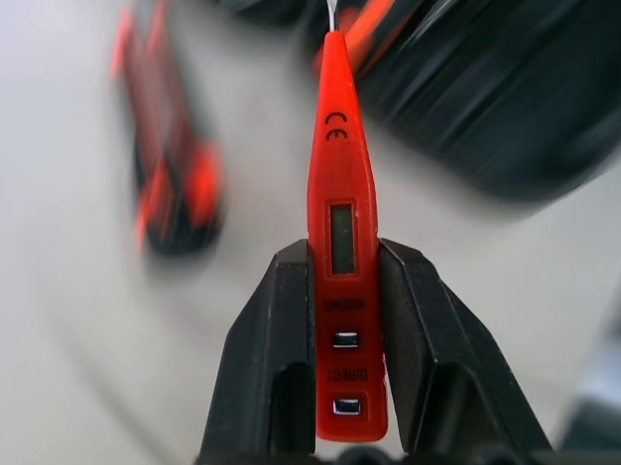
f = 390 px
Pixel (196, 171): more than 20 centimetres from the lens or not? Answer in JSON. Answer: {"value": false}
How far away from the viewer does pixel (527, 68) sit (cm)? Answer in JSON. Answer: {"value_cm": 16.7}
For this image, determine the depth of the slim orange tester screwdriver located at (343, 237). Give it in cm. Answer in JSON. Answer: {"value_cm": 8.7}
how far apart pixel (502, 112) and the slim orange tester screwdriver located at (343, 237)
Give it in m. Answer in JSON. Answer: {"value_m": 0.116}
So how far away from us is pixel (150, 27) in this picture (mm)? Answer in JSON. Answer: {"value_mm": 184}
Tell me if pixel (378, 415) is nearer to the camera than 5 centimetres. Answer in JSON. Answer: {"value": false}
